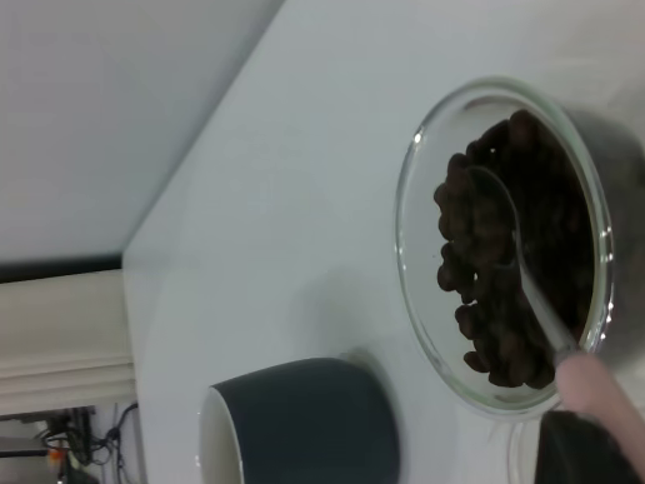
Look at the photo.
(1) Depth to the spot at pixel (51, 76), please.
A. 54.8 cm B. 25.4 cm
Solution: A
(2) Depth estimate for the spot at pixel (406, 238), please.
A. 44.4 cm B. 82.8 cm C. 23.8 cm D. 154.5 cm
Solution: C
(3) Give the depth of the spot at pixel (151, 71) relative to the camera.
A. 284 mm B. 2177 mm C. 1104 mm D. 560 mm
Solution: D
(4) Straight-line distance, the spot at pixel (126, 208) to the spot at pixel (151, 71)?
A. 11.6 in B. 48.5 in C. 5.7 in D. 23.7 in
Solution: A
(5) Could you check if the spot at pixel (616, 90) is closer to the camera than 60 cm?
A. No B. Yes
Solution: B
